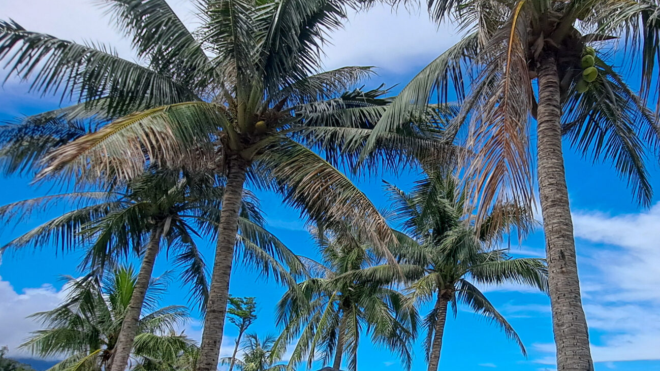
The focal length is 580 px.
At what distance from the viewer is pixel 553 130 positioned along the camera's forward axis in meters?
5.63

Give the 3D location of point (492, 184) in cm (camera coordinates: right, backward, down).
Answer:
(157, -544, -1)

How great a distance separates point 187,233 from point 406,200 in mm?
7620

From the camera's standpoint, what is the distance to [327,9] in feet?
29.3

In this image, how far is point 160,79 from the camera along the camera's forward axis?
988cm

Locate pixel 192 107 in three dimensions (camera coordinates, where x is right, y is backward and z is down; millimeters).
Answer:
(-1840, -8557, -1038)

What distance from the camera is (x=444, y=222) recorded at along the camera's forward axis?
1782cm

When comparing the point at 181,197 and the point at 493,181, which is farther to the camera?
the point at 181,197

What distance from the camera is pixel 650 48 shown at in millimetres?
5949

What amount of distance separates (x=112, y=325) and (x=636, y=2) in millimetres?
20838

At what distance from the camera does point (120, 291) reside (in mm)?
20491

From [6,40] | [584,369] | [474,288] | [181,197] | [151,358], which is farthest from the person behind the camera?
[151,358]

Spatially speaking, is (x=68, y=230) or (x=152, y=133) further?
(x=68, y=230)

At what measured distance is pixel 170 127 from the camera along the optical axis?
799 centimetres

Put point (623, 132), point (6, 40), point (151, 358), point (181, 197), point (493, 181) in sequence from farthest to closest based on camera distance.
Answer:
1. point (151, 358)
2. point (181, 197)
3. point (6, 40)
4. point (623, 132)
5. point (493, 181)

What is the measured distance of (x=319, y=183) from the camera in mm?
9104

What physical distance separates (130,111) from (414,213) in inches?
421

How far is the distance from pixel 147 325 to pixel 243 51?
17.5 meters

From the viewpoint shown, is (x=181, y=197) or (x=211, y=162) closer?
(x=211, y=162)

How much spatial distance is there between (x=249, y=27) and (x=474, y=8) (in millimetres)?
3343

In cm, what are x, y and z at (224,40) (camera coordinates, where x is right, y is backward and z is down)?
(-145, -897, -204)

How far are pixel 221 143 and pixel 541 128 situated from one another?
17.7 feet

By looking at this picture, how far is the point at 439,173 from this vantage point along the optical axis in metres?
13.2
